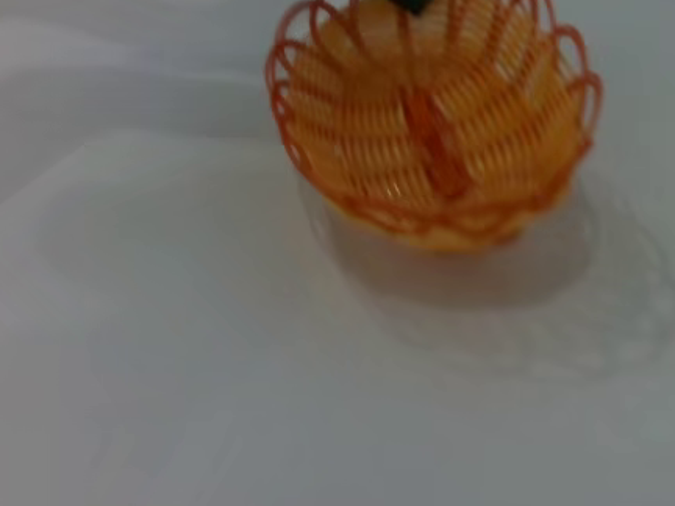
(1) So which is further, the table at pixel (99, 363) or the spot at (186, 102)?
Solution: My answer is the spot at (186, 102).
(2) Between the spot at (178, 178) and the spot at (353, 505), what's closest to the camera?
Solution: The spot at (353, 505) is in front.
(3) How far does the camera sit from the spot at (178, 161) (metres)?
Solution: It's 0.453 m away.
(4) Checking: how far is the spot at (22, 228) from my camera right now (metres)?
Solution: The spot at (22, 228) sits about 0.409 m away.
(5) Compute the depth of the spot at (108, 434) in camera coordinates. I need it in metres.
Solution: Estimated at 0.316 m.
(6) How far off is the spot at (178, 214) from whoever took this picture (metres)?
Solution: The spot at (178, 214) sits about 0.418 m away.
